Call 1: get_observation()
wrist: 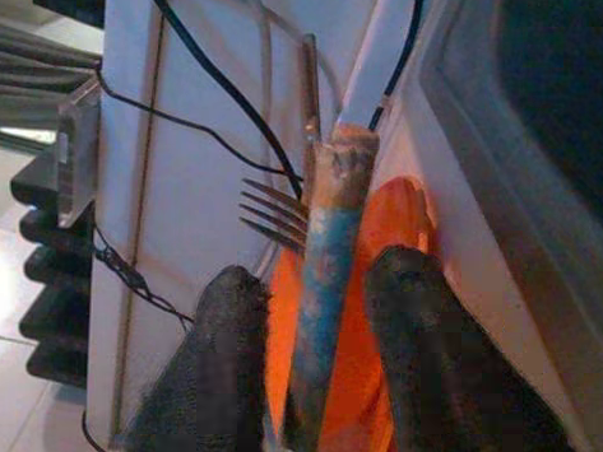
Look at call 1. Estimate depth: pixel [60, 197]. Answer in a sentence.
It's 43.4 centimeters away.

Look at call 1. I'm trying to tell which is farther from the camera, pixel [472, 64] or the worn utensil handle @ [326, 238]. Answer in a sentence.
It would be pixel [472, 64].

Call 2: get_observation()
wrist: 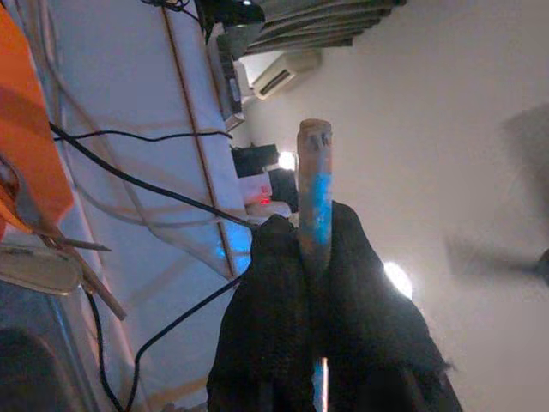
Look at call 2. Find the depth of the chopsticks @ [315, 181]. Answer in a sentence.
That's 7.3 centimeters.

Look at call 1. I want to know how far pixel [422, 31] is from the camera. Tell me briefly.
About 38.6 centimeters.

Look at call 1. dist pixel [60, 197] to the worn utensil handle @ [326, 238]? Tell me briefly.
40.6 centimeters or so.

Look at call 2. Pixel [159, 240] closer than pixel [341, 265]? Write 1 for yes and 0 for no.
0

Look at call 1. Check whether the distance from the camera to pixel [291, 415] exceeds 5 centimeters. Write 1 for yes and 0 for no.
1

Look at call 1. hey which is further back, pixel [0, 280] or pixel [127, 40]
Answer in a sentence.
Pixel [0, 280], it's more distant.

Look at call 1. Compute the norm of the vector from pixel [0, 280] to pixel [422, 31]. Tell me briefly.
Approximately 86.6 centimeters.

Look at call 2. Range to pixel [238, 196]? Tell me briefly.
Close to 46.3 centimeters.

